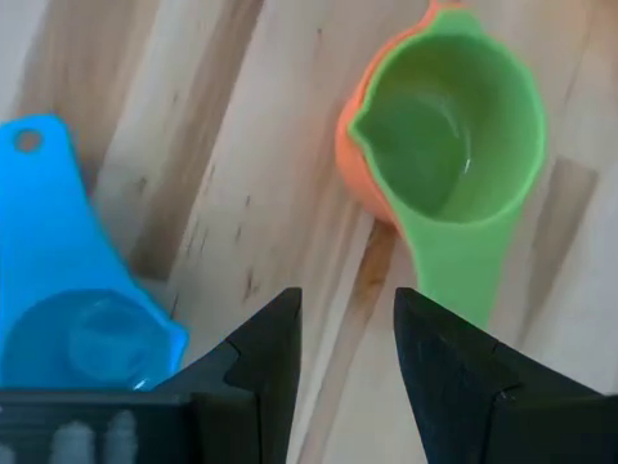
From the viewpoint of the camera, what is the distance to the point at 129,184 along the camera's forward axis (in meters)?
0.196

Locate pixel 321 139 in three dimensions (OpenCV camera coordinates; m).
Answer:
(0.006, -0.047, 0.212)

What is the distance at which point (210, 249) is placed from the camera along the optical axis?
0.203m

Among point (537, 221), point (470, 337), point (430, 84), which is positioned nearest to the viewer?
point (470, 337)

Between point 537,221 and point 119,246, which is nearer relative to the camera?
point 119,246

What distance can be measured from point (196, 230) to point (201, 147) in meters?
0.040

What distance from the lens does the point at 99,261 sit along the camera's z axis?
163mm

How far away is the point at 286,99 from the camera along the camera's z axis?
0.209m

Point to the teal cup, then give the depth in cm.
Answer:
[70, 303], 16.4 cm

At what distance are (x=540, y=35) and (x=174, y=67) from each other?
0.202 metres

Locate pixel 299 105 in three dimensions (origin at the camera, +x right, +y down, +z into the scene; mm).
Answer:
(-5, -64, 210)

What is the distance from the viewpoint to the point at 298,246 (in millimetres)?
211

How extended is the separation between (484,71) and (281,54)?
96 millimetres

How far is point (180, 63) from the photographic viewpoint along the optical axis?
19.9cm

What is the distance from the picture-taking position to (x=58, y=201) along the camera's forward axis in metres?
0.163

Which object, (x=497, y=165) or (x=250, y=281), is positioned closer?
(x=497, y=165)

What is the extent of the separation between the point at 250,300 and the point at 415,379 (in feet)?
0.424

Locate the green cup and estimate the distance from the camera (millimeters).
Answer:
[448, 129], 209 millimeters

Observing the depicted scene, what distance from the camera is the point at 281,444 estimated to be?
7.6cm
